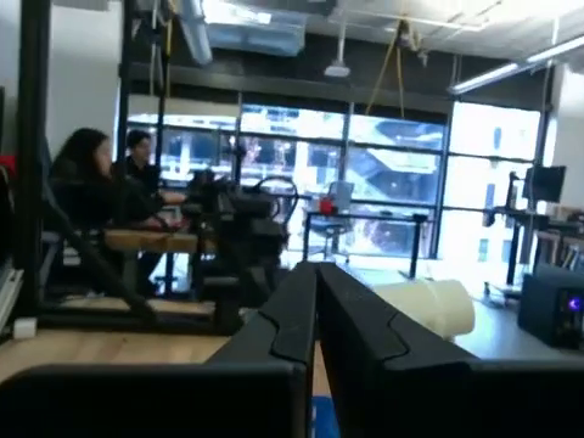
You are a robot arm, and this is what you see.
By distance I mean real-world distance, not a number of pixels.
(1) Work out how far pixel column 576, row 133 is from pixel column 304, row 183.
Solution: 9.7 ft
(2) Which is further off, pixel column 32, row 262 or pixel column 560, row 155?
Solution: pixel column 560, row 155
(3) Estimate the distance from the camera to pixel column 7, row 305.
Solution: 2.1 ft
